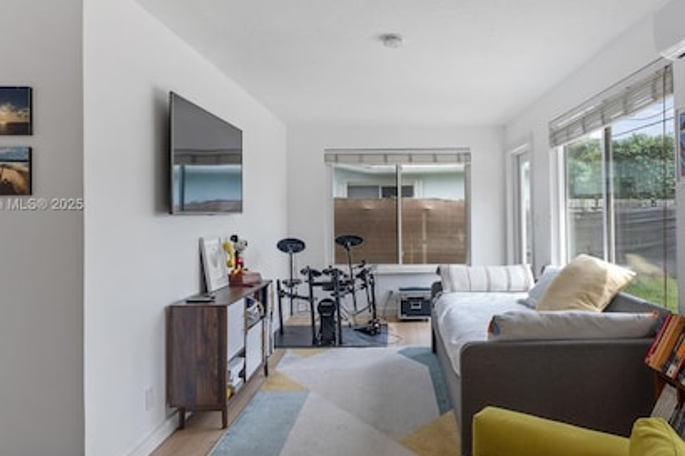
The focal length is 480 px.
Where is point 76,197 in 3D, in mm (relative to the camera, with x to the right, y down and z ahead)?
(-1171, -141, 2320)

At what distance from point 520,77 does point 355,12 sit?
73.2 inches

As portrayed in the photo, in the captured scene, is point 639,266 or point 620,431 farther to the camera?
point 639,266

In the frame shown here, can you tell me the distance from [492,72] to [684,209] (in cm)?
199

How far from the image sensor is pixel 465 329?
3078 mm

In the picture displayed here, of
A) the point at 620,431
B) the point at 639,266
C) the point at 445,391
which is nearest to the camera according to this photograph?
the point at 620,431

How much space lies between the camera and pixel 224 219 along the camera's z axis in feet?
13.4

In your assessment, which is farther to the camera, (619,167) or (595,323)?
(619,167)

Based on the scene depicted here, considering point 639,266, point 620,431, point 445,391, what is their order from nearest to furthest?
point 620,431 < point 639,266 < point 445,391

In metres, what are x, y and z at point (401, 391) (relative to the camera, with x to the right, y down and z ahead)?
(0.45, 1.19, 3.54)

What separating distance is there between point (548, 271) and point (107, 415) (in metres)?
3.17

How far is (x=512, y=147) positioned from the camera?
5653mm

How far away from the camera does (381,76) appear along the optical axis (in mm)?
3928

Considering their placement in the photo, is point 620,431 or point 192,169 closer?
point 620,431

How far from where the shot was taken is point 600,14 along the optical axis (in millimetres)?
2520

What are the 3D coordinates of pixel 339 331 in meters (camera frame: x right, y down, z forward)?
(0.00, 1.07, 5.09)

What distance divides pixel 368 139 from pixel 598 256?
357cm

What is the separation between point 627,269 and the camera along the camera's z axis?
2.91m

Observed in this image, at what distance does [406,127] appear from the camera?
20.5 ft

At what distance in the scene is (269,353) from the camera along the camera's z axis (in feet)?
14.4

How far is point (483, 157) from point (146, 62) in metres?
4.45

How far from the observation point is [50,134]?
2.33 m

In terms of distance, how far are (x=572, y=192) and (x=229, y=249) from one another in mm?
2912
